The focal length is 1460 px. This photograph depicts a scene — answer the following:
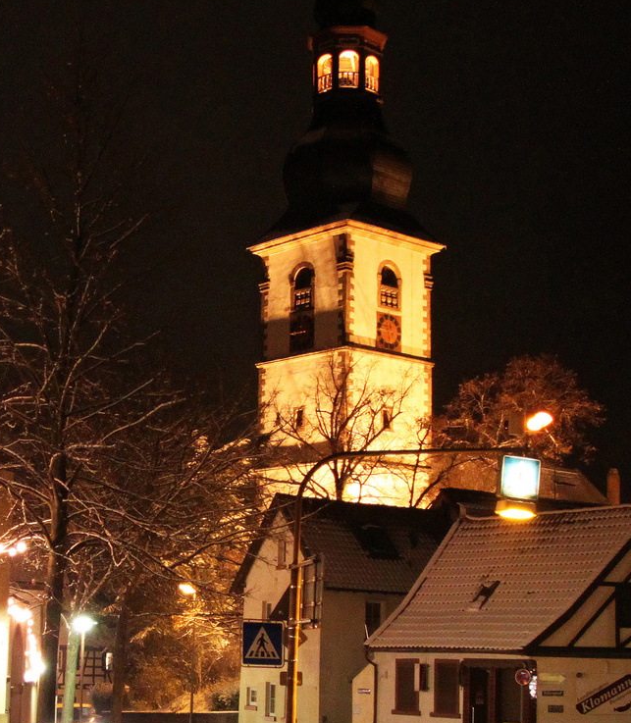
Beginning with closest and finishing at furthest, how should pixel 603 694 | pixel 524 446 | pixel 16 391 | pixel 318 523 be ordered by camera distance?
pixel 524 446, pixel 16 391, pixel 603 694, pixel 318 523

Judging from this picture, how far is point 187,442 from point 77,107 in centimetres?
852

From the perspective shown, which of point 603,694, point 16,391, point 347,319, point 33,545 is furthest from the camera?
point 347,319

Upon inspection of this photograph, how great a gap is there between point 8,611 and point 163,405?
501 inches

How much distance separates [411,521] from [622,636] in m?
15.6

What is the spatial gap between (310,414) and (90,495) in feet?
176

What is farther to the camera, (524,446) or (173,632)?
(173,632)

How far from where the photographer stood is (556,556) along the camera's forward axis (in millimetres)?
38704

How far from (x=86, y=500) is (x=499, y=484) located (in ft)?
24.8

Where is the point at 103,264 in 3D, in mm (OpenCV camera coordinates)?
(-3465, -1586, 23870)

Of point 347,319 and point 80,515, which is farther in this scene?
point 347,319

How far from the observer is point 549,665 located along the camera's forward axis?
1410 inches

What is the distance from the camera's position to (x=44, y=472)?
2452 centimetres

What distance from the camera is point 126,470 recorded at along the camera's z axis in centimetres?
2782

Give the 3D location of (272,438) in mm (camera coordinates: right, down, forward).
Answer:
(-2159, 3879, 72857)

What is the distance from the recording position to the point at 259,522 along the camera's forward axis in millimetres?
32731

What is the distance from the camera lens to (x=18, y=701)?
1489 inches

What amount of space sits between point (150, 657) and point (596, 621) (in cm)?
2697

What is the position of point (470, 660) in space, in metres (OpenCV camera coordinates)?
(3.97, 7.67, 37.23)

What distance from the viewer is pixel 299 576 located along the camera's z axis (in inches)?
970

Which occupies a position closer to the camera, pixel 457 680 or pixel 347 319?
pixel 457 680

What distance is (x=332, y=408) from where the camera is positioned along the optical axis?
238ft

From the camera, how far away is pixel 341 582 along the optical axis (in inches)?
1835
